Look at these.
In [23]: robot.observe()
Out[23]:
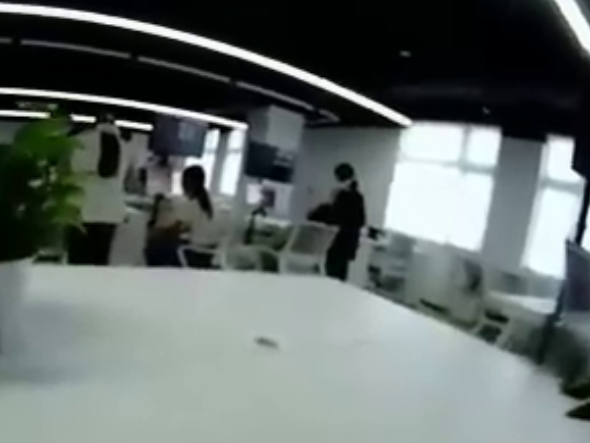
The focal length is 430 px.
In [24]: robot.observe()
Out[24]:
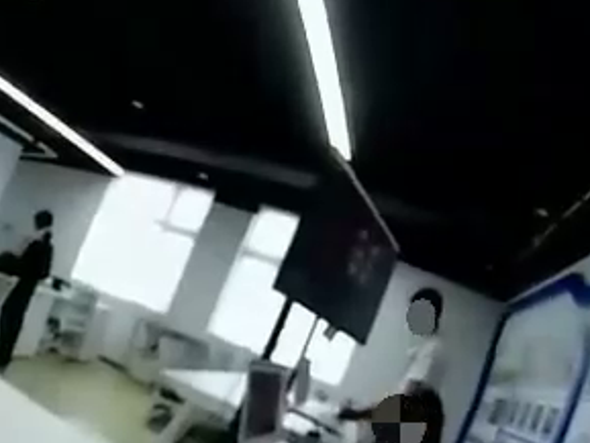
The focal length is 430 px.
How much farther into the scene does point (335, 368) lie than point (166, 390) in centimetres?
196 cm
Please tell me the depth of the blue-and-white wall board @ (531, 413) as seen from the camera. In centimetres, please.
251 cm
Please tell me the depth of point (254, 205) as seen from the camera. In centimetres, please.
526 cm
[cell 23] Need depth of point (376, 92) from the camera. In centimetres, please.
531 cm
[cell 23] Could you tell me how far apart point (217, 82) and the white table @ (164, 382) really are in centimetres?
611 cm
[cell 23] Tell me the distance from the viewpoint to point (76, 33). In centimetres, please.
423 cm
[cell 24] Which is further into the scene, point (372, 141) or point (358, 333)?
point (372, 141)
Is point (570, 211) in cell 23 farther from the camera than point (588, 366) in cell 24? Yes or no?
yes
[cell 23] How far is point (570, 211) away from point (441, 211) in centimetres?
171 cm
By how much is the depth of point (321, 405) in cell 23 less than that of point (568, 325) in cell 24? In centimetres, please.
205 cm
